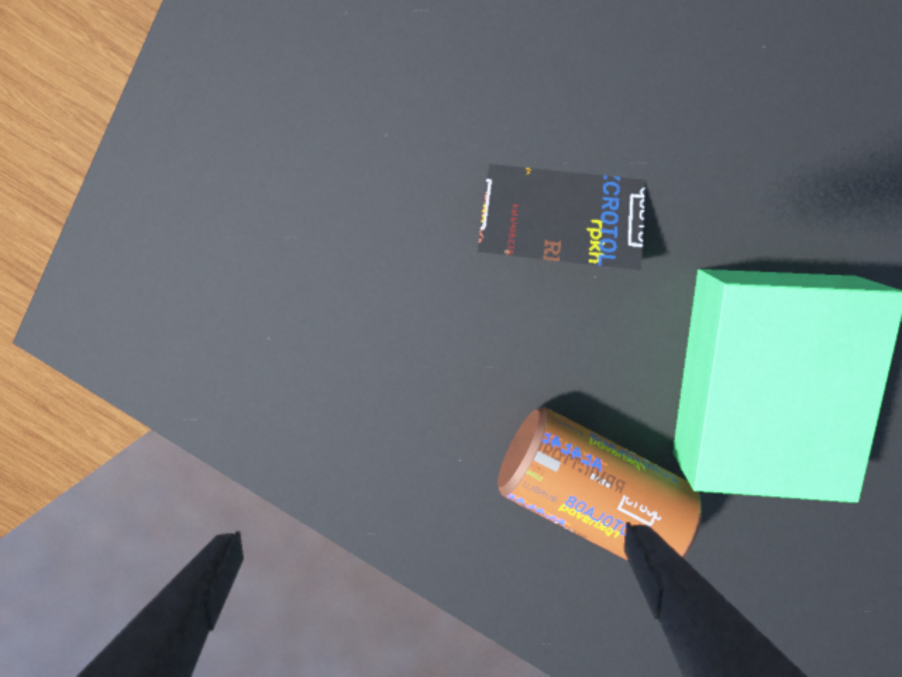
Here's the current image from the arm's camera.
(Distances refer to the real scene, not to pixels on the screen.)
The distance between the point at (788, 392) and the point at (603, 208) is 16cm.
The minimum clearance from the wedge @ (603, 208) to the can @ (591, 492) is 10cm.
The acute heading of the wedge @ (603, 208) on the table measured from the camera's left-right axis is 6 degrees.
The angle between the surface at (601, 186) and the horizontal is 34 degrees.
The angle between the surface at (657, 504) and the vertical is 52 degrees.
